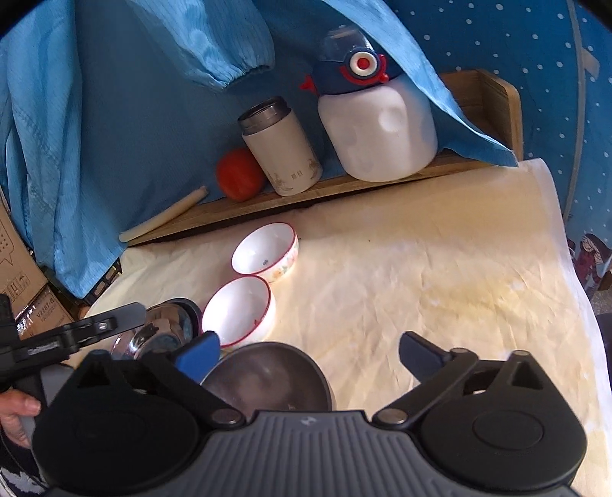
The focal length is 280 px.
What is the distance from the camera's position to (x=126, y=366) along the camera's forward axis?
0.071 meters

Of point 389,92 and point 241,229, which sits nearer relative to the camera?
point 389,92

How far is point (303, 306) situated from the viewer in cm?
29.2

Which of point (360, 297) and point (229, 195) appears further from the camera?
point (229, 195)

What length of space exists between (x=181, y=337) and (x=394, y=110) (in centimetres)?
33.1

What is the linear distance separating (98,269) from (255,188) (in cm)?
41.3

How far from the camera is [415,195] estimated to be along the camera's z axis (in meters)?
0.280

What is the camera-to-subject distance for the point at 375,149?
24.0cm

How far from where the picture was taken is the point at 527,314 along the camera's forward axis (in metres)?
0.179

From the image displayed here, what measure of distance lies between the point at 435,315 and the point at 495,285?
0.064m

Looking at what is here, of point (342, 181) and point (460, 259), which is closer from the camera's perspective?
point (460, 259)

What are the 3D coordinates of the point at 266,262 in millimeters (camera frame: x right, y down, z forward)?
(-56, -3, 365)

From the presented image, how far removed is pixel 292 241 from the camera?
32.0 centimetres

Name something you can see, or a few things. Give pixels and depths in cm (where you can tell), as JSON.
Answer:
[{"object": "white flask", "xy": [281, 147], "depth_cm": 28.6}, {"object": "dull steel bowl", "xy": [268, 377]}, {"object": "shiny steel bowl", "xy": [161, 331], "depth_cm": 33.7}, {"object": "orange ball", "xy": [239, 174], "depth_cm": 34.3}, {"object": "blue lid", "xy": [337, 78], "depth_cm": 20.4}, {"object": "wooden shelf", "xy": [344, 184], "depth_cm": 30.5}]

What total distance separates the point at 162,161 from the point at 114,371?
44.9 centimetres

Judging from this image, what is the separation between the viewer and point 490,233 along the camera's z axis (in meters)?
0.237

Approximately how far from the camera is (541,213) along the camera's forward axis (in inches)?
7.68

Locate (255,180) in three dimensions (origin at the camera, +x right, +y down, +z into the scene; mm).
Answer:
(-70, -109, 352)
